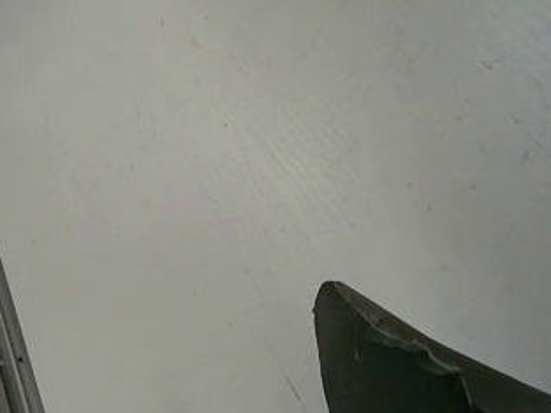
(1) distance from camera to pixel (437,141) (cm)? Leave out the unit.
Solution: 28.1
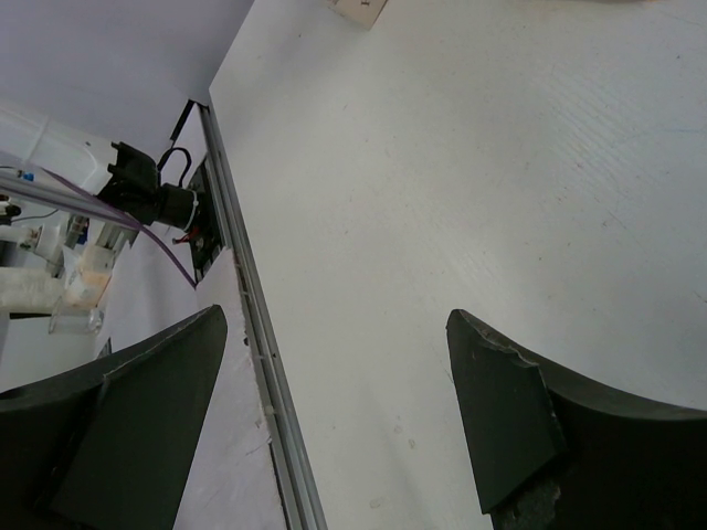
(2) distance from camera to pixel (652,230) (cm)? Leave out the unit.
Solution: 21.2
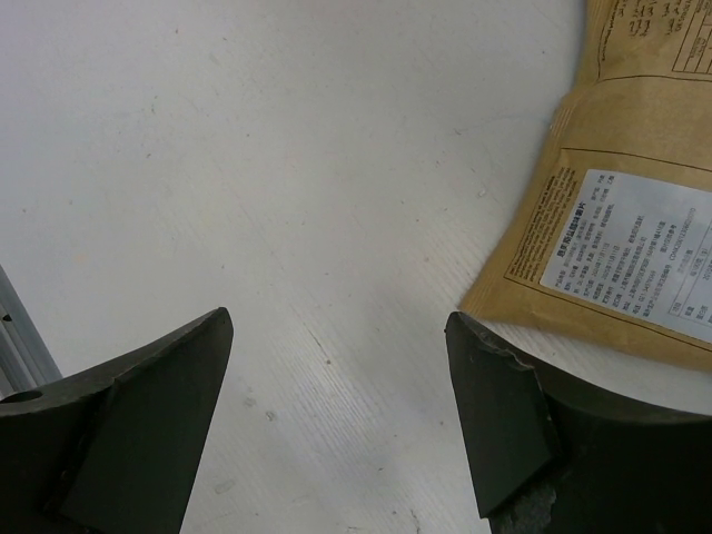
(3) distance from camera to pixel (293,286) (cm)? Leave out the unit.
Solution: 26.6
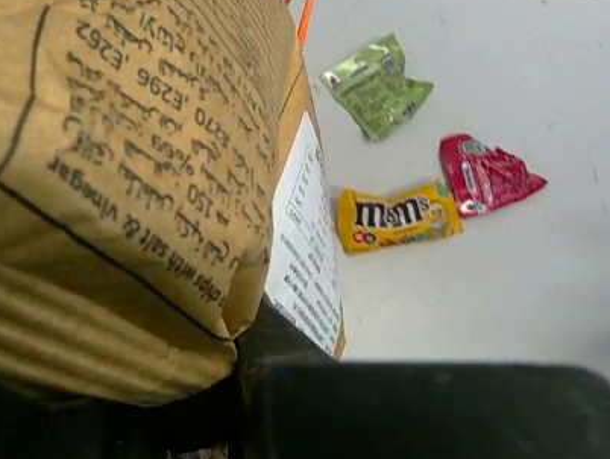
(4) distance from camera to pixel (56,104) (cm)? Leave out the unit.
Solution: 6.0
